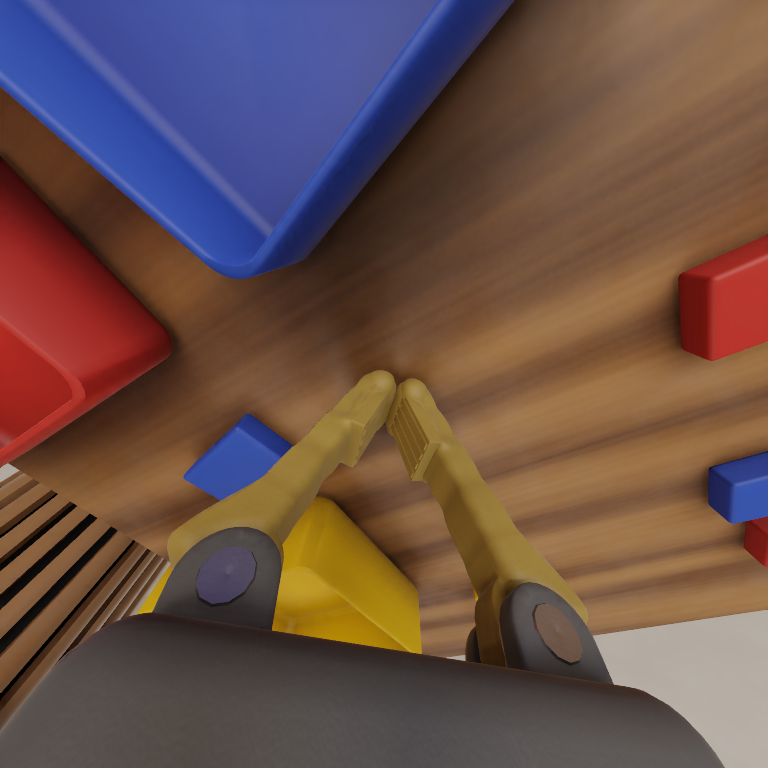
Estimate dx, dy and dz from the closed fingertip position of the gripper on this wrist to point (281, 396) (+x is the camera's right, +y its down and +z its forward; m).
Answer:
(-0.056, -0.001, 0.002)

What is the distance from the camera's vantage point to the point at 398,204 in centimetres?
9.6

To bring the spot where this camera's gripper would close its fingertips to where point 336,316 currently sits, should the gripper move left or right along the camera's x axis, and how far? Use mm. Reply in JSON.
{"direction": "left", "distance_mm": 24}

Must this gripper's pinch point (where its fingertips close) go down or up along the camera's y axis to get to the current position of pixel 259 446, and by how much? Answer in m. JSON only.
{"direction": "down", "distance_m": 0.025}

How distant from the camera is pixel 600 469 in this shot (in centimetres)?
15.4

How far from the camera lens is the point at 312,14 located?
73 millimetres

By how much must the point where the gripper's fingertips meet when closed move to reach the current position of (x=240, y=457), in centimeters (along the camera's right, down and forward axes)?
(-7.8, 3.1, 0.5)

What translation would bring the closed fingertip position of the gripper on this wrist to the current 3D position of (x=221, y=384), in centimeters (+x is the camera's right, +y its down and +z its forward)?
(-8.5, -0.7, 0.0)

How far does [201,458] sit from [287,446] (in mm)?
45

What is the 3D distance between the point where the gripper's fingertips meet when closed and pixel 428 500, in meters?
0.08

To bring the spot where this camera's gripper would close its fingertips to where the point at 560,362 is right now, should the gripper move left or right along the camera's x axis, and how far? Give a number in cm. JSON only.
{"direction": "right", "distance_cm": 7.7}

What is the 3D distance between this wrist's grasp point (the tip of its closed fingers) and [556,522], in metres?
0.15

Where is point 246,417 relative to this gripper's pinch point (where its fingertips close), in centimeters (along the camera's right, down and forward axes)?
(-7.5, 1.0, 0.4)

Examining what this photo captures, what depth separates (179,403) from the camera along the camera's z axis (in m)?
0.14

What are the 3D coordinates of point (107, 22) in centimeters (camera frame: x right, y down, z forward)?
(-7.7, -10.1, 7.5)

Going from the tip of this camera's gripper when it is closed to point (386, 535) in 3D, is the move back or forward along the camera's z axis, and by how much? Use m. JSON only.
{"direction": "forward", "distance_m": 0.057}

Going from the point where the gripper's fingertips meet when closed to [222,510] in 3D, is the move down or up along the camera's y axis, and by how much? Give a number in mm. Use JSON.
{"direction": "down", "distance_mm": 20}

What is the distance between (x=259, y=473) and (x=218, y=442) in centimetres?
2.7

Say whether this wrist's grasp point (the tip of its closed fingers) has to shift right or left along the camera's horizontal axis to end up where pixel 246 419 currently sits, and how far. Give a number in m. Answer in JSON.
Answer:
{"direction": "left", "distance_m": 0.074}

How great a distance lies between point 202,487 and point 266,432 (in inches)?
2.10
